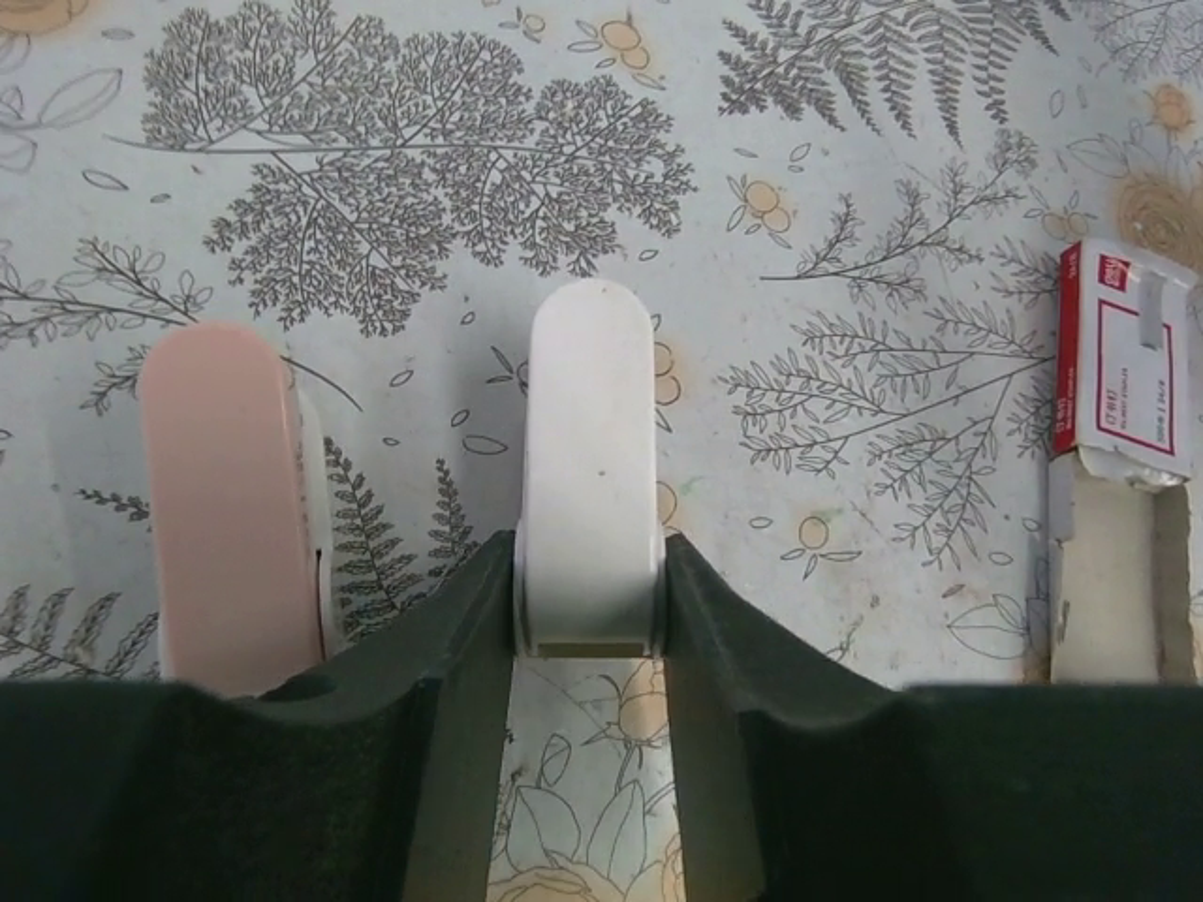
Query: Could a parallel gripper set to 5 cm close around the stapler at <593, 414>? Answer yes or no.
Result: yes
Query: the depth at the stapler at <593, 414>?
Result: ~12.5 cm
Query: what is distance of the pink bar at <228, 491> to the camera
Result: ~11.3 cm
